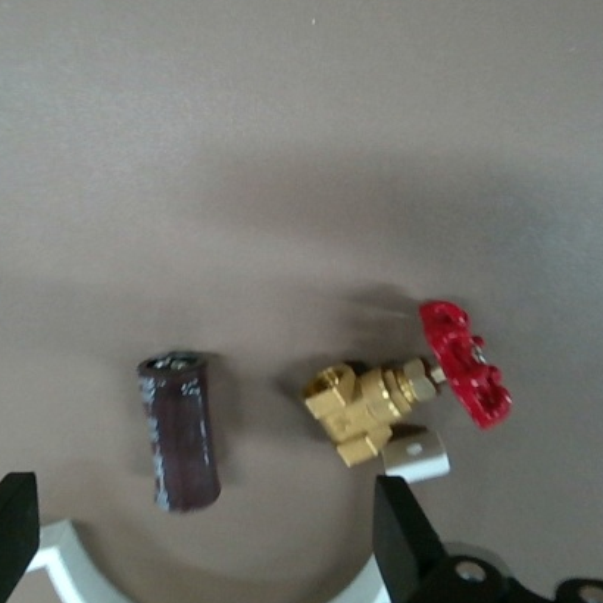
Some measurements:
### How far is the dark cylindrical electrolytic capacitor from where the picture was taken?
229 mm.

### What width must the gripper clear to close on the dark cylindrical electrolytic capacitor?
26 mm.

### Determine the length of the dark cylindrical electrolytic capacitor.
67 mm.

